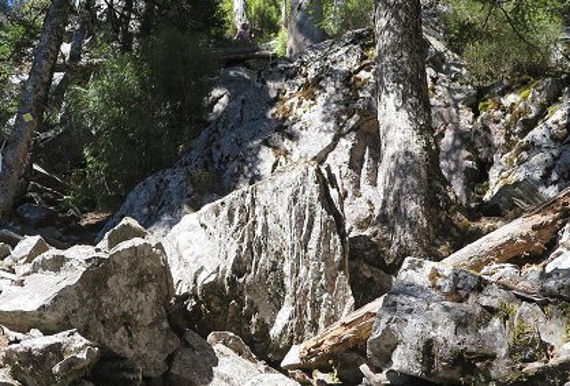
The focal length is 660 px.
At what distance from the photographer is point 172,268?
5.17 m

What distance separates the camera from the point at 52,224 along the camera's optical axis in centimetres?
838

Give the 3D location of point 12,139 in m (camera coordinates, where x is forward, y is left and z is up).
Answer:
(8.29, 3.49, 0.69)

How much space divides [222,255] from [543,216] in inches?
101

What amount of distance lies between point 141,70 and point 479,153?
15.1 feet

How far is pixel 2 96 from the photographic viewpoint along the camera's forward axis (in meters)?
10.5

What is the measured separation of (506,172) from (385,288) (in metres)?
2.07

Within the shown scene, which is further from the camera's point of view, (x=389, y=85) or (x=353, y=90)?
(x=353, y=90)

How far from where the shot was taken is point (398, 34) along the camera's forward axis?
6318 millimetres

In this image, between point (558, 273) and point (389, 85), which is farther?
point (389, 85)

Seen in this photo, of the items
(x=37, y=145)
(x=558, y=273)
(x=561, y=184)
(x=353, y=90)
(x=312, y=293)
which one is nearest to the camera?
(x=558, y=273)

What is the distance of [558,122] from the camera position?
662 centimetres

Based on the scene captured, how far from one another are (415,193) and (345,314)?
4.57 ft

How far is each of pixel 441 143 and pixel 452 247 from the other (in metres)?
1.72

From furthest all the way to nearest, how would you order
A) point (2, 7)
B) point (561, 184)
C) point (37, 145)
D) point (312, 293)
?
point (2, 7) → point (37, 145) → point (561, 184) → point (312, 293)

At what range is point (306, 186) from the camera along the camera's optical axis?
546cm

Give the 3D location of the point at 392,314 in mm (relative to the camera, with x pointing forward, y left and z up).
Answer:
(3892, -616, -698)

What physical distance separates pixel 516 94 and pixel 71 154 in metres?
6.96

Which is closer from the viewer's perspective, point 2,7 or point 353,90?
point 353,90

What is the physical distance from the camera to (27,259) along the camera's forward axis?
540 centimetres

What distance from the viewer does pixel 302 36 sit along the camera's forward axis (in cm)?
1151

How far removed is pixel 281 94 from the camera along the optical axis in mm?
8751

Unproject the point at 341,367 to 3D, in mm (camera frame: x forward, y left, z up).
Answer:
(4511, -375, -1165)
